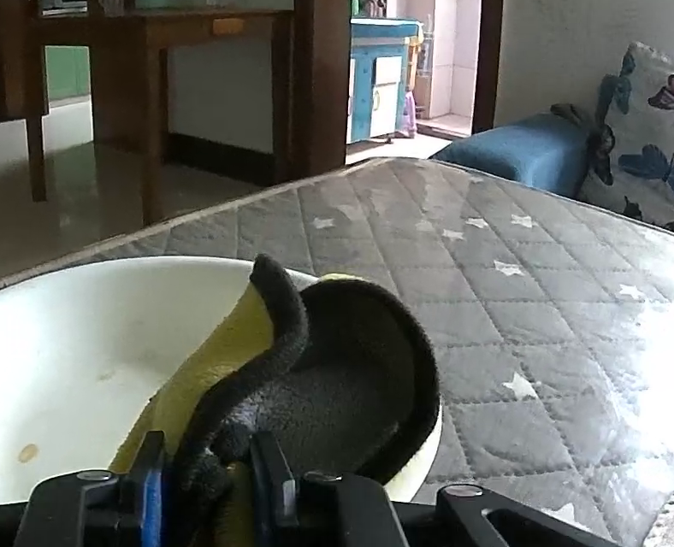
Operator: whether the spot at (371,75) is farther from the viewer than the spot at (612,257)
Write 1 for yes and 0 for no.
Robot: 1
Operator: Can you tell how far the spot at (91,128) is from the camera? I need it in centimetres.
Robot: It's about 350cm away.
Operator: how far away is the spot at (363,43) from the camera in this shot
I need it in centimetres.
Robot: Roughly 307cm from the viewpoint.
Operator: Distance of the spot at (363,43) relative to the spot at (371,75)? I need it in centimetres.
Robot: About 20cm, straight-line.
Operator: need distance the spot at (22,294) to the spot at (91,128)
I need it in centimetres.
Robot: Around 355cm, point to point.
Operator: What's the spatial distance between the spot at (32,125) and the spot at (64,159)? I need it in centimetres.
Robot: Looks like 65cm.
